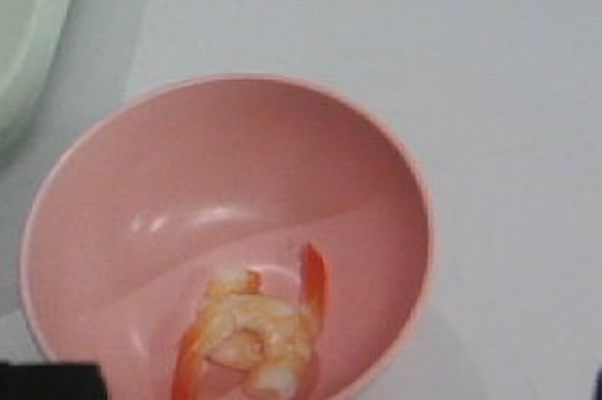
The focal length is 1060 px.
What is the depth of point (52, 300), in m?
0.343
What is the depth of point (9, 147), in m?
0.437
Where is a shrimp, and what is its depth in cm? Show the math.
Pixel: (252, 332)
Edges: (179, 353), (322, 316)
Size in the image = √((322 − 179)² + (353 − 316)²) = 148 px
True size ≈ 5.1 cm
Depth = focal length × true size / size in the image = 1060 × 5.1 / 148 = 36.5 cm
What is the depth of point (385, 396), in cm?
37.2
